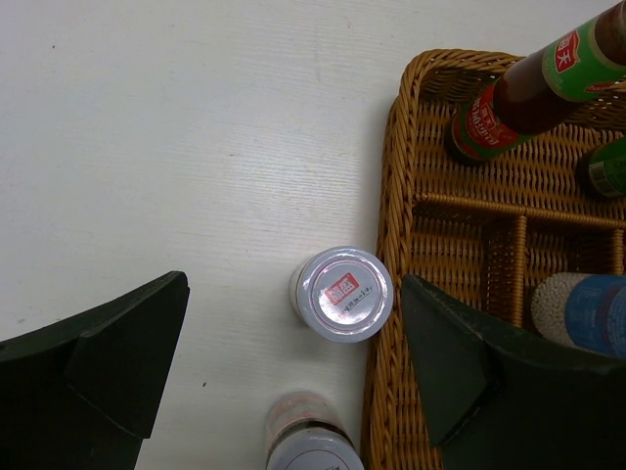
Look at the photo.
- pixel (239, 203) or pixel (337, 254) farther away: Pixel (239, 203).
- pixel (558, 107) camera distance: 9 in.
- depth to pixel (566, 287): 11 in.
- camera-to-pixel (386, 230) distance: 12 in.
- point-to-point distance pixel (566, 287)–pixel (239, 203): 10 in.
- pixel (480, 246) depth value: 14 in.
- viewer distance to pixel (293, 281): 12 in.
